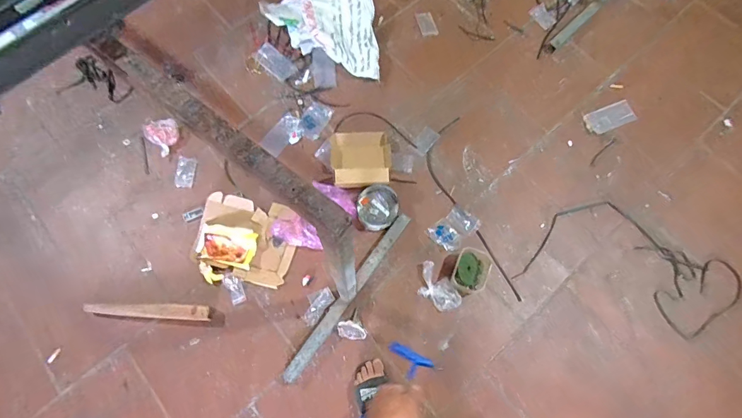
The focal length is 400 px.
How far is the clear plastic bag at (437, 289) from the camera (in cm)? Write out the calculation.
Edge pixels: (422, 263), (459, 306)
Real span ≈ 18.7 cm
Apparent span = √((459 - 422)² + (306 - 263)²) = 57 px
Depth = focal length · real span / apparent span = 400 · 18.7 / 57 = 131.2 cm
